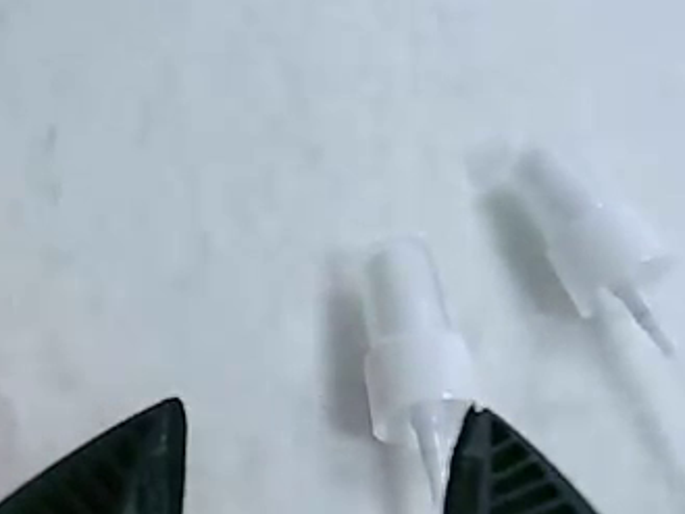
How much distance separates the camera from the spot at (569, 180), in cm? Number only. 22.6
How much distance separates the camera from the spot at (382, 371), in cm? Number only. 19.3
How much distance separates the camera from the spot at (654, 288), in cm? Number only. 23.2
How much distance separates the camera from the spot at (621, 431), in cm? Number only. 21.0
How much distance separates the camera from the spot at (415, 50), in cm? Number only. 26.5
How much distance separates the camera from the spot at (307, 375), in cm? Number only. 20.6
